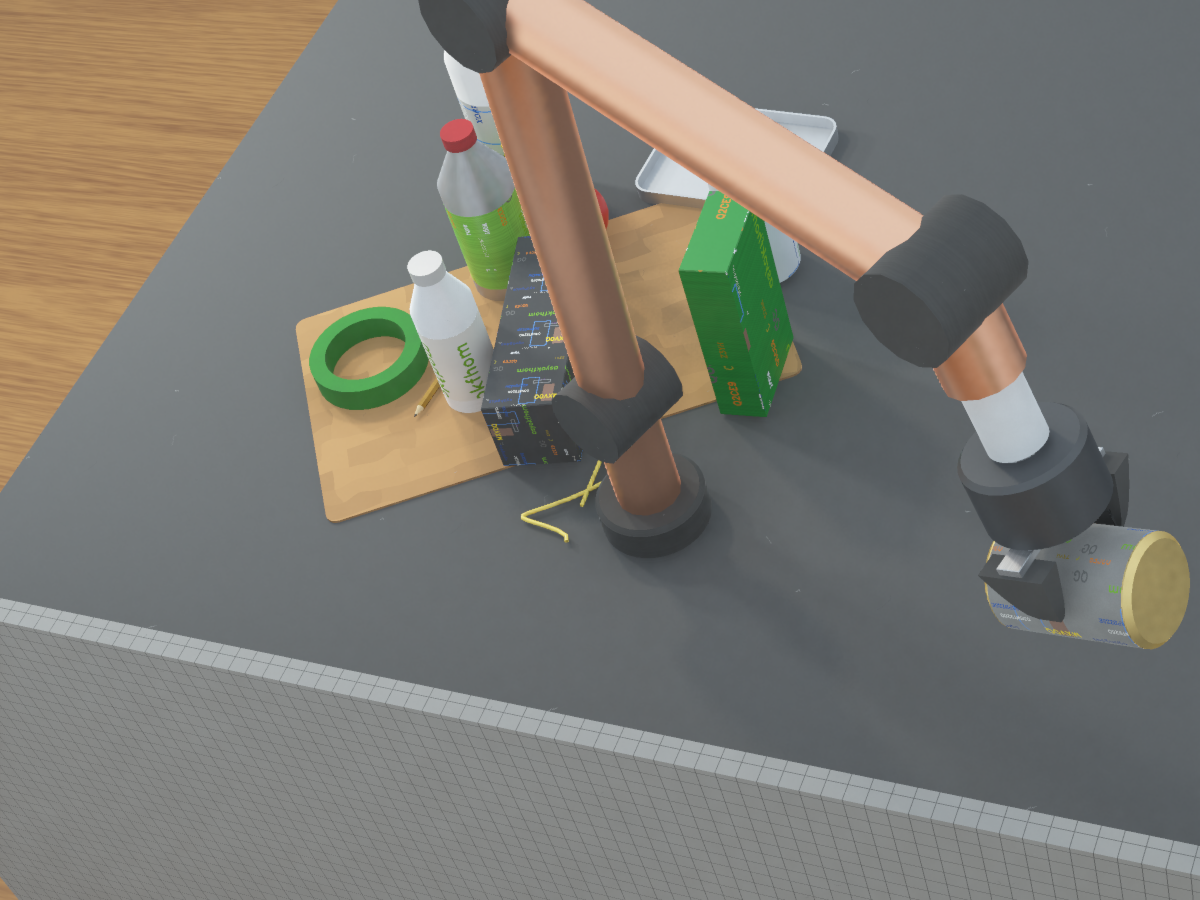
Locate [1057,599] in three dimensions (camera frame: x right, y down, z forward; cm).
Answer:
(28.1, 9.2, 141.7)

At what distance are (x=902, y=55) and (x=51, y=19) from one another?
82.47 inches

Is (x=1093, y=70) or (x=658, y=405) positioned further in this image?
(x=1093, y=70)

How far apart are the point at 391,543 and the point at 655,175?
1.536 ft

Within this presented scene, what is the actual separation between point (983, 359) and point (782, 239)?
0.677 metres

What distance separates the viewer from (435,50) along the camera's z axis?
7.854 ft

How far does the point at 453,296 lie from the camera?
1.939 m

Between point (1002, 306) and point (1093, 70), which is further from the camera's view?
point (1093, 70)

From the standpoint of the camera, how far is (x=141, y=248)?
11.188 feet

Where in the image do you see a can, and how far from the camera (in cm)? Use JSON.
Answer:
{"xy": [1111, 587], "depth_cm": 141.1}

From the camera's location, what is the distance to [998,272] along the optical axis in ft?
4.326

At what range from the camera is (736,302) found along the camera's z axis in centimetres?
183.8

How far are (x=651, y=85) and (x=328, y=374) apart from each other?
0.729 m

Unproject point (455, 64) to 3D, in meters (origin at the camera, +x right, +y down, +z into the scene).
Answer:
(-0.128, -0.342, 2.044)

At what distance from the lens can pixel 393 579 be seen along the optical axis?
191.6 cm

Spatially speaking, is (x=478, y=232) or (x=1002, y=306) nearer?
(x=1002, y=306)

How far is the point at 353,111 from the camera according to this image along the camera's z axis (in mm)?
2358

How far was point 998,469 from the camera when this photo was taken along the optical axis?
4.583 feet
